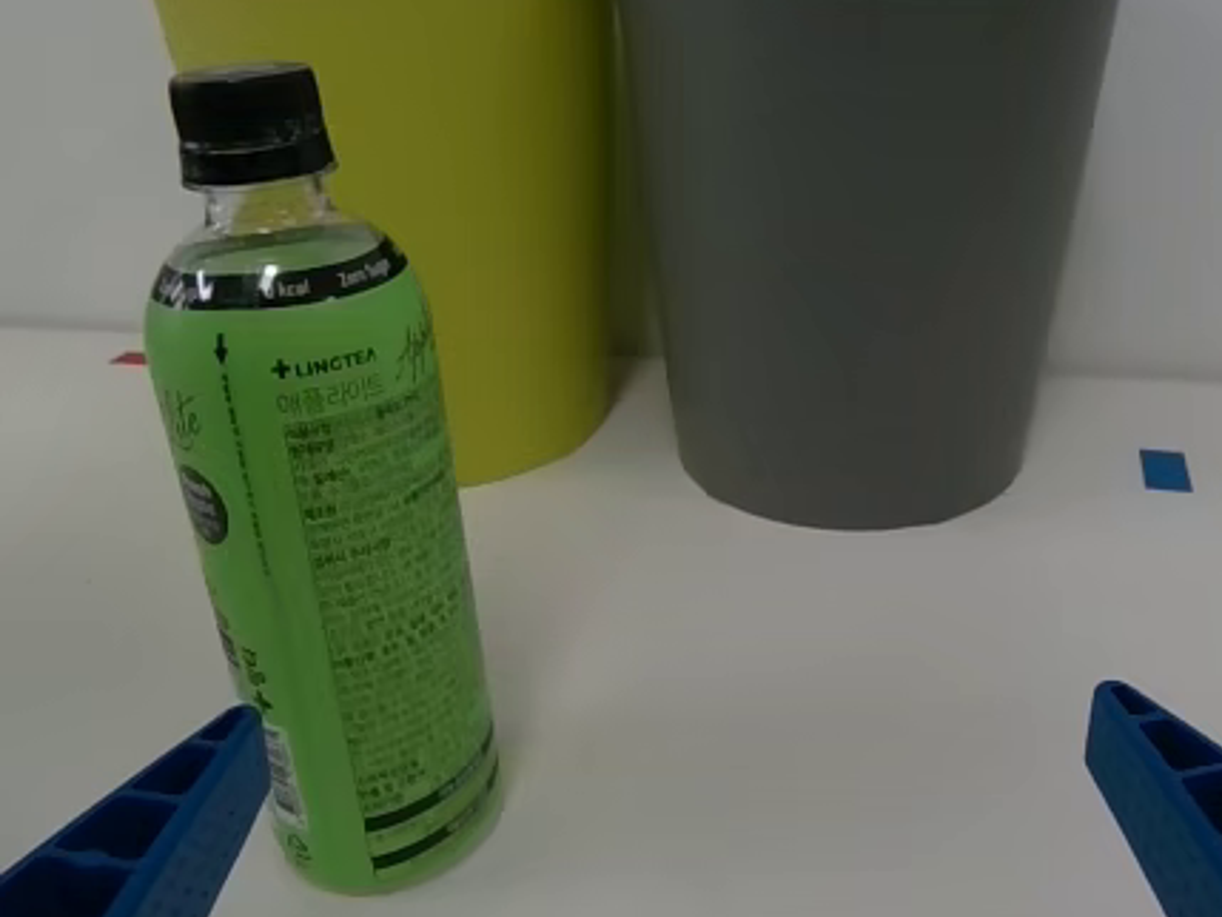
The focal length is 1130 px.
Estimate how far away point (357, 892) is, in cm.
29.2
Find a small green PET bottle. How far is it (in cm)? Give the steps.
Location: (297, 380)
Opposite edges: (189, 507), (445, 439)
Span in pixels = sqrt((445 - 189)^2 + (507 - 439)^2) = 265 px
True span: about 5.8 cm
Distance from the camera = focal length * true span / span in pixels = 1130 * 5.8 / 265 = 24.7 cm
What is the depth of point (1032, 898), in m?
0.283
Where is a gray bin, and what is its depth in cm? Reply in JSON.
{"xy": [861, 203], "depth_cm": 39.0}
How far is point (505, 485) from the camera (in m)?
0.507
